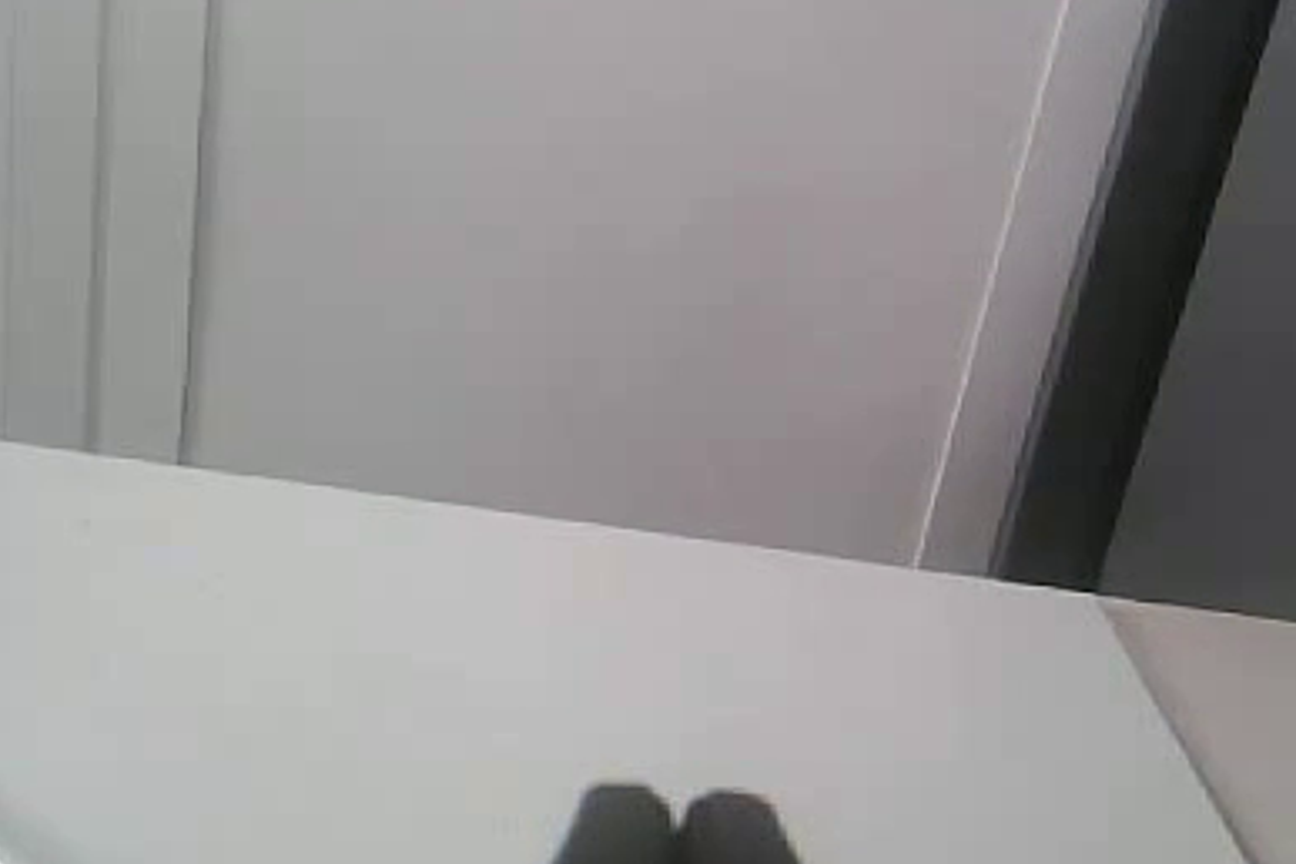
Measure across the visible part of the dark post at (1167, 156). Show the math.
Actual size ~ 7.1 cm
Opposite edges: (1120, 143), (1223, 173)
Size in the image = sqrt((1223 - 1120)**2 + (173 - 143)**2) = 107 px
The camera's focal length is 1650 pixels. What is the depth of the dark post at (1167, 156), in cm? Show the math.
Depth = focal length * actual size / size in the image = 1650 * 7.1 / 107 = 109.5 cm
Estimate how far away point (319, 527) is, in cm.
70.5
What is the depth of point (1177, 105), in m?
1.079
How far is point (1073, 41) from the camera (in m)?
1.096
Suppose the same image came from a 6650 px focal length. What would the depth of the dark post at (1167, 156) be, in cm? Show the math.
Depth = focal length * actual size / size in the image = 6650 * 7.1 / 107 = 441.3 cm
